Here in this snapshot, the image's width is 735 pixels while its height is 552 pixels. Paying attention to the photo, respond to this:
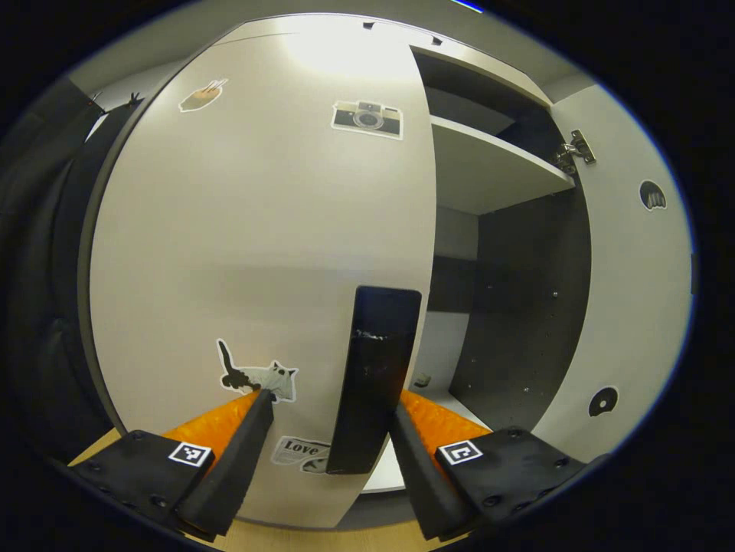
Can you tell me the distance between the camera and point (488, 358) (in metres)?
0.383

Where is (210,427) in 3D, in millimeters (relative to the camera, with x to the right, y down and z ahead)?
(-71, 84, 78)

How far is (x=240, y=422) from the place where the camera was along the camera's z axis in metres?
0.090

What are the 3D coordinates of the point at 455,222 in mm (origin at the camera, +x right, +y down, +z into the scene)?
(175, -115, 446)

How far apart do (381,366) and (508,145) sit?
0.218 meters

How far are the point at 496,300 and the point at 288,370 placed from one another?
38.4 centimetres

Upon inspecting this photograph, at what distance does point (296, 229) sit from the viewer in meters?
0.128

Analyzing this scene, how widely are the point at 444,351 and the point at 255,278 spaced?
44.2 centimetres

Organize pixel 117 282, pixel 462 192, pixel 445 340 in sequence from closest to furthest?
pixel 117 282 < pixel 462 192 < pixel 445 340

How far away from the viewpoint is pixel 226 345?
0.123 metres

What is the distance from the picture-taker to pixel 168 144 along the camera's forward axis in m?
0.108

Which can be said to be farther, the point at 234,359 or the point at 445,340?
the point at 445,340

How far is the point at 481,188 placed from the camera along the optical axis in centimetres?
31.5

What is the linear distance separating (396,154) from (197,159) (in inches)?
5.11

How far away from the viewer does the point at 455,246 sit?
452 mm

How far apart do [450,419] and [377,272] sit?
9.9 centimetres

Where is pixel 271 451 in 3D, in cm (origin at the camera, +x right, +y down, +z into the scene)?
(-6.5, 15.5, 13.1)

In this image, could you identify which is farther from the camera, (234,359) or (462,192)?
(462,192)

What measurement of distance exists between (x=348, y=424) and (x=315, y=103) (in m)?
0.229

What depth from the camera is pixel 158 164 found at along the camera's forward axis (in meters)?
0.107

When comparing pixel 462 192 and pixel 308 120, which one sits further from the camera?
pixel 462 192

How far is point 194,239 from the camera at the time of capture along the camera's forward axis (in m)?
0.117

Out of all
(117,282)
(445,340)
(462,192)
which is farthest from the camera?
(445,340)
